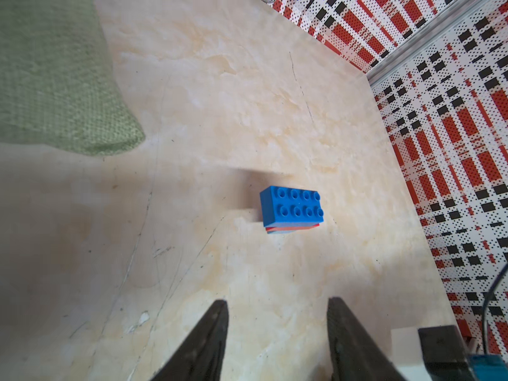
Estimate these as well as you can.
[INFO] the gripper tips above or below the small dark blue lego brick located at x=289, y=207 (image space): Below.
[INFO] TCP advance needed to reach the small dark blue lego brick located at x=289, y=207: 0.11 meters.
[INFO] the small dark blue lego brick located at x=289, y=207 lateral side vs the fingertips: Right.
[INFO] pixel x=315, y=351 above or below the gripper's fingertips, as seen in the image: Below.
